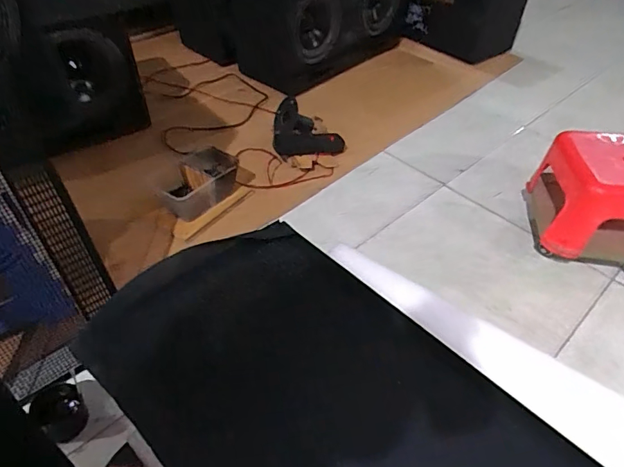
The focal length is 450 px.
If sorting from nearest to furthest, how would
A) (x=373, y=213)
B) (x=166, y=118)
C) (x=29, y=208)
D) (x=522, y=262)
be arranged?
1. (x=29, y=208)
2. (x=522, y=262)
3. (x=373, y=213)
4. (x=166, y=118)

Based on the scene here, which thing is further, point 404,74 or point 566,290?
point 404,74

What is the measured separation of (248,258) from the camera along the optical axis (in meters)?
0.48

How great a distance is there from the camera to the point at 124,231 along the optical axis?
92.6 cm

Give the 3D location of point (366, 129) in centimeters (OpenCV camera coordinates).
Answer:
(14.7, -27.8, 121.1)

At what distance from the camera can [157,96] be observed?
1.24 metres

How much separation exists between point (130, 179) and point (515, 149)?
929 millimetres

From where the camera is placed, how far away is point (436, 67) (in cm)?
138.0

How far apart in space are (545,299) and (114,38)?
1.06m

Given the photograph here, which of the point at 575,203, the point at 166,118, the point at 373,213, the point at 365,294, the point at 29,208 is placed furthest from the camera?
the point at 166,118

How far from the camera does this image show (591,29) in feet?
5.11

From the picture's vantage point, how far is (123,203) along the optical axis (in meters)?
0.97

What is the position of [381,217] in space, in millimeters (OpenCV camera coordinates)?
(148, -35, 962)

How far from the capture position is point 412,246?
0.92m

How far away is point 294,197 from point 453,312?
61.1 cm

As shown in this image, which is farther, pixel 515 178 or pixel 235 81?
pixel 235 81

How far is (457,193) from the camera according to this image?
102.6cm

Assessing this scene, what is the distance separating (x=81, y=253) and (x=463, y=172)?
0.83 m

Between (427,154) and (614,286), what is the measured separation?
1.616ft

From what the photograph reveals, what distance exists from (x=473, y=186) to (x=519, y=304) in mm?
334

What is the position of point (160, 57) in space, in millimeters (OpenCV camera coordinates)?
(-438, -513, 1329)

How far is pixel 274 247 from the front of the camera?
49.3 centimetres

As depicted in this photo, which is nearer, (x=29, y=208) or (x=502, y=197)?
(x=29, y=208)
